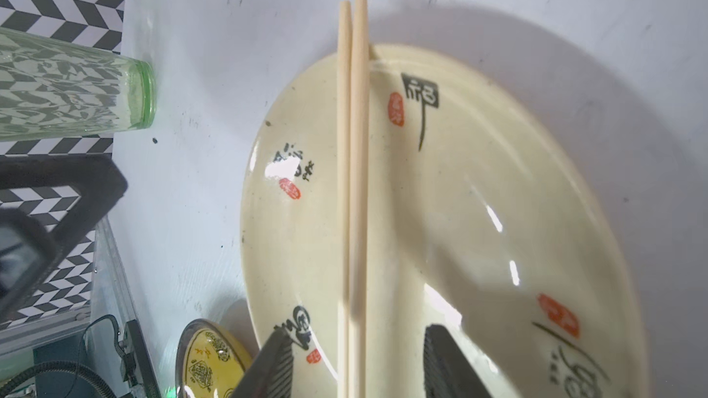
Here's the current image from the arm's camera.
> Is the plate at column 477, row 182 positioned less than 0.025 metres from the arm's fingertips?
No
